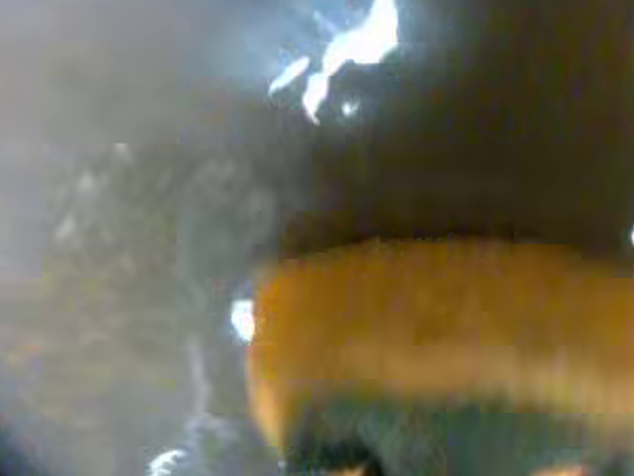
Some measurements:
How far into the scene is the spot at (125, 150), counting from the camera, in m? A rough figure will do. 0.09
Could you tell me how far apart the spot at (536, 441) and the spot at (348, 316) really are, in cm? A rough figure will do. 3
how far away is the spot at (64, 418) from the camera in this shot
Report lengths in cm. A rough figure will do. 12
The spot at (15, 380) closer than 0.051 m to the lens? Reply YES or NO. NO
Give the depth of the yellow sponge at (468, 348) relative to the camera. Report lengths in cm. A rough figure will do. 8
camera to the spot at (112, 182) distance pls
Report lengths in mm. 97
